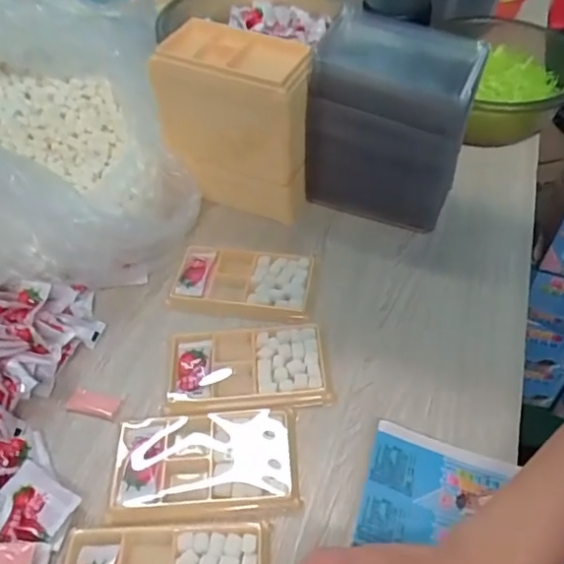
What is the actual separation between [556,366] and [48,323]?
0.919 metres

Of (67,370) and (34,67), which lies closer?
(67,370)

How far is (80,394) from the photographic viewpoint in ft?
1.507

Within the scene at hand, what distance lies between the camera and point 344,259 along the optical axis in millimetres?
545

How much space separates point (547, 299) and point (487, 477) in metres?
0.612

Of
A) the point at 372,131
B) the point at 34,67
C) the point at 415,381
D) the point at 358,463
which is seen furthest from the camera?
the point at 34,67

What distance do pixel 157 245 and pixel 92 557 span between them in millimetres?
272

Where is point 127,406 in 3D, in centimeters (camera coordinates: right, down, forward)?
(-12.5, 10.0, 45.0)

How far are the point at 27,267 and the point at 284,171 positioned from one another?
248 millimetres

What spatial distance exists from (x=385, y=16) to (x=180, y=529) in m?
0.477

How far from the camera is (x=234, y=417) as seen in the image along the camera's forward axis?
1.409ft

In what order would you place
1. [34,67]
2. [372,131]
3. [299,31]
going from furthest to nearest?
[299,31], [34,67], [372,131]

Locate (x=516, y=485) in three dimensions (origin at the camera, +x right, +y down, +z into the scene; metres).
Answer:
(0.152, 0.132, 0.352)

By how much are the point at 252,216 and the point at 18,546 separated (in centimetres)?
36.4

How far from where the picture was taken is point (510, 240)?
0.575 metres

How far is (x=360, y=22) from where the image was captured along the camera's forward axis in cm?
52.1

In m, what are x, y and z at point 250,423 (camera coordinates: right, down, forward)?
(-0.024, 0.109, 0.426)

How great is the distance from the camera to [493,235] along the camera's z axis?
584mm

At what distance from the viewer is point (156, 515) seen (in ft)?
1.262

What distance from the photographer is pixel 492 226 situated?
0.598 meters

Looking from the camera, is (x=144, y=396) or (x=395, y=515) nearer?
(x=395, y=515)

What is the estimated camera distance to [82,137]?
0.674 meters

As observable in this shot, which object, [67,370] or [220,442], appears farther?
[67,370]
